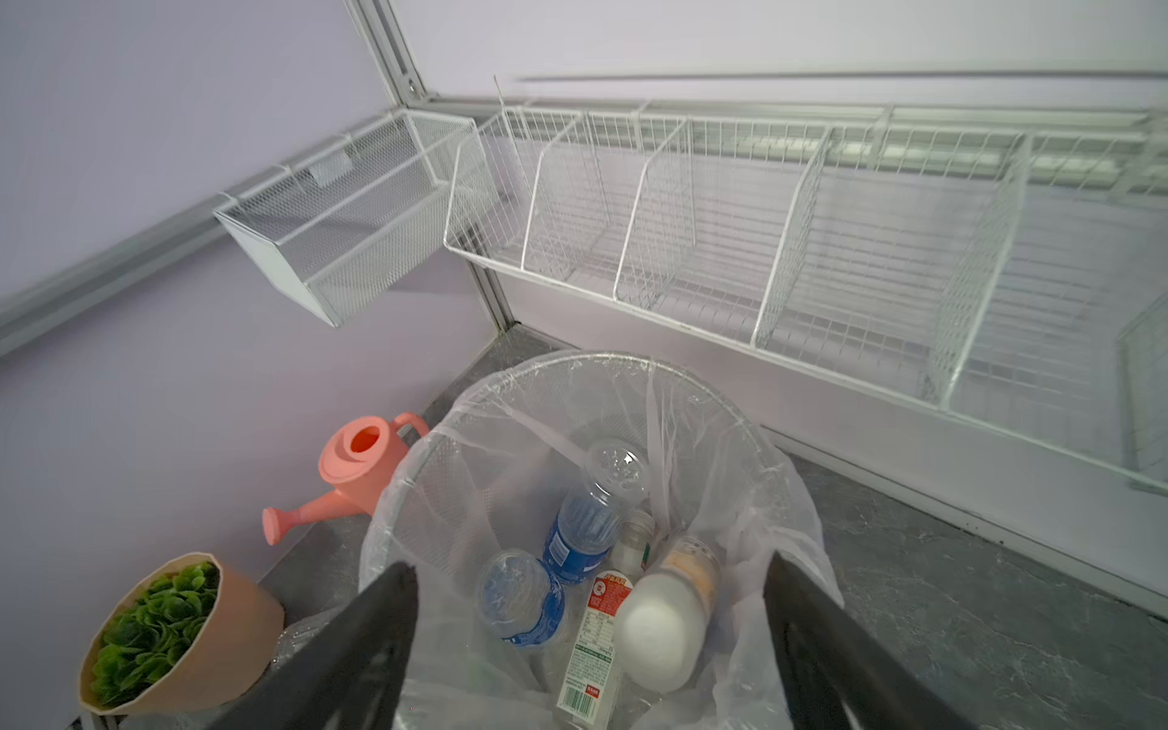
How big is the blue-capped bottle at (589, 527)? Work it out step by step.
Physical size ≈ 13.9 cm
Endpoints: (563, 582), (630, 445)
Apparent size = √((630 - 563)² + (582 - 445)²) = 153 px
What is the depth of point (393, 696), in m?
0.09
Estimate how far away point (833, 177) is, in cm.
32.6
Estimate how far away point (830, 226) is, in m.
0.35
